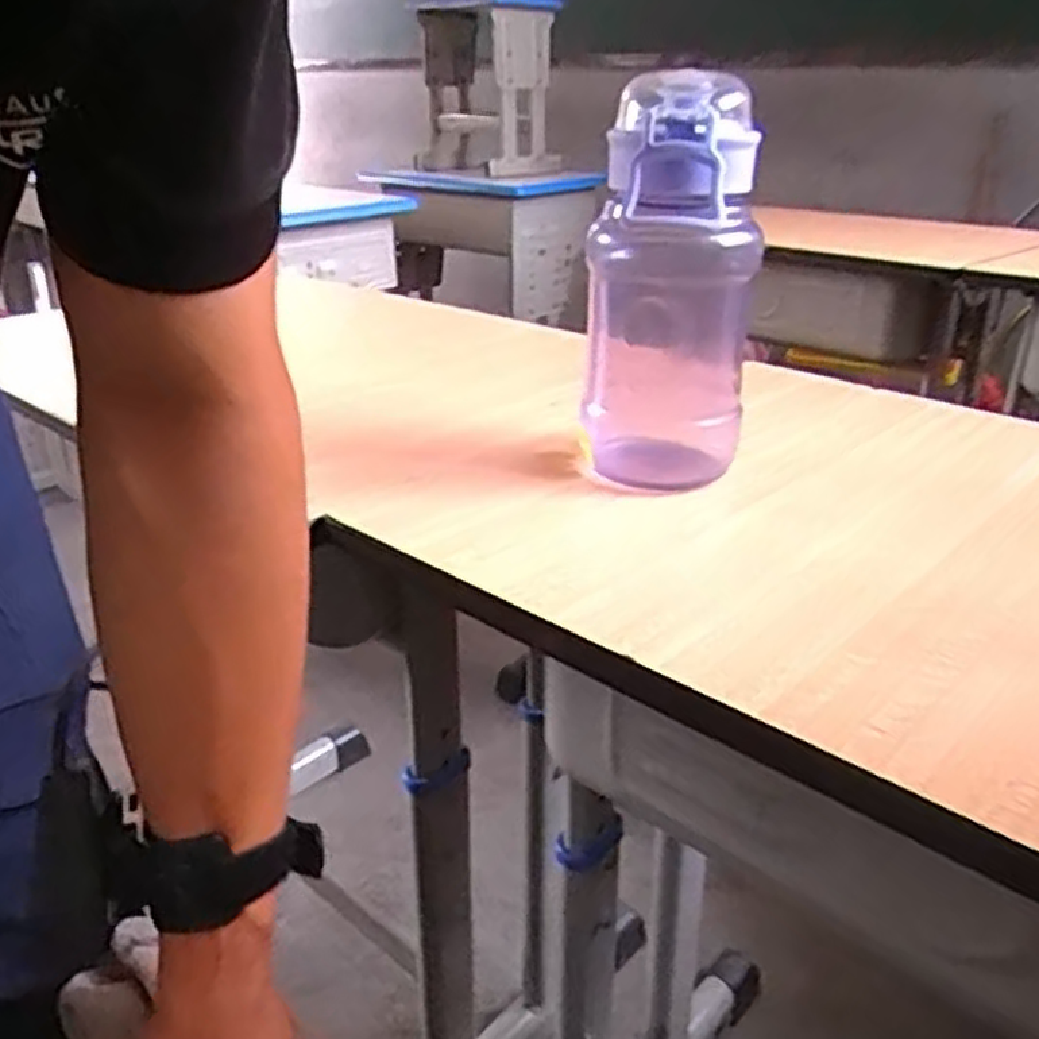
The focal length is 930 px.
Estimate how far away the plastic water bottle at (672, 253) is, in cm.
53.9
